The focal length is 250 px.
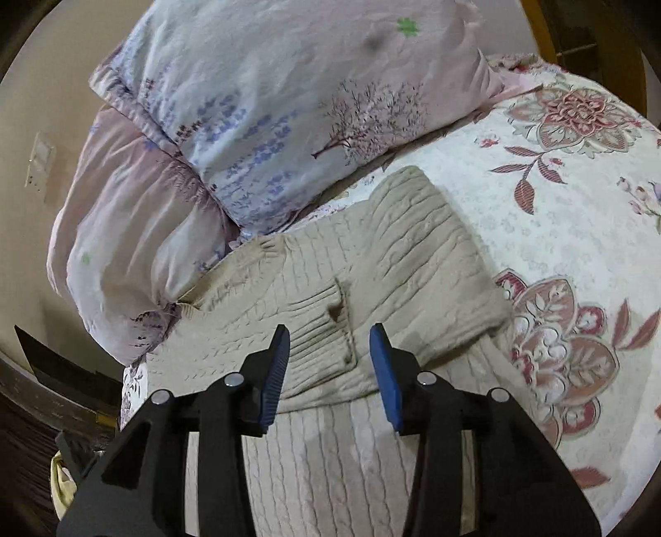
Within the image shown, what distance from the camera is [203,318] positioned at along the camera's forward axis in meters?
0.304

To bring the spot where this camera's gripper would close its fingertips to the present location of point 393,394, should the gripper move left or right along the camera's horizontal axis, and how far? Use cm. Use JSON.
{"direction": "right", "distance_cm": 2.0}

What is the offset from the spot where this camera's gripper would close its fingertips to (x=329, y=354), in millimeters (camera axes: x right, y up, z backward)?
(-2, -23, -43)

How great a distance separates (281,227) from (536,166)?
0.962 feet

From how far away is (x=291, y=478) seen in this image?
13.6 centimetres

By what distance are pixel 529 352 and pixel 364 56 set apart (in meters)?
0.275

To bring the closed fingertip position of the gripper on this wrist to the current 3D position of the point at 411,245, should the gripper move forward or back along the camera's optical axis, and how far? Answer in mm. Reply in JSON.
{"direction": "forward", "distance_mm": 24}

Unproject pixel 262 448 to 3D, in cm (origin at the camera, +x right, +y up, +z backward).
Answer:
(-5.5, -14.5, -16.3)

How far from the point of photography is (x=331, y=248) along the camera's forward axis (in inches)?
9.01

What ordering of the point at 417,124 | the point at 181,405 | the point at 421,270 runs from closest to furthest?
the point at 181,405 < the point at 421,270 < the point at 417,124

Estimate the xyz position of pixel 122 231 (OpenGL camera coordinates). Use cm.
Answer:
(-29.5, 5.5, -26.4)

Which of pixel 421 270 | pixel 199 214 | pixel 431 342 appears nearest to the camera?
pixel 431 342

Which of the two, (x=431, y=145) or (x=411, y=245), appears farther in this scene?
(x=431, y=145)

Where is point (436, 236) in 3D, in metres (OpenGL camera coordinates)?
(0.066, 0.021, -0.149)

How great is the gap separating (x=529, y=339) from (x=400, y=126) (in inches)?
8.98

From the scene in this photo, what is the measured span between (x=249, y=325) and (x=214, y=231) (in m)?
0.153

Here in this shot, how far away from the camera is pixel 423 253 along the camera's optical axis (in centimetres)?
14.9

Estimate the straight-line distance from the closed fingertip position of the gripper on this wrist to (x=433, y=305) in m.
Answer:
0.059

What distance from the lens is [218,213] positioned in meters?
0.322

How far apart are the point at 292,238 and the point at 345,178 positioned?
10.1cm

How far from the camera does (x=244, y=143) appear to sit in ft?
0.776

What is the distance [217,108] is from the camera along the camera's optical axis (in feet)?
0.677

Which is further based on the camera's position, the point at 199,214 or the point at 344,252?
the point at 199,214

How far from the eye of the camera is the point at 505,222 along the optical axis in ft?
0.495

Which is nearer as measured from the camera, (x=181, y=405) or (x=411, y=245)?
(x=181, y=405)

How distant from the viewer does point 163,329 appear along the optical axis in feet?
1.302

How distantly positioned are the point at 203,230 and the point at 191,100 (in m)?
0.172
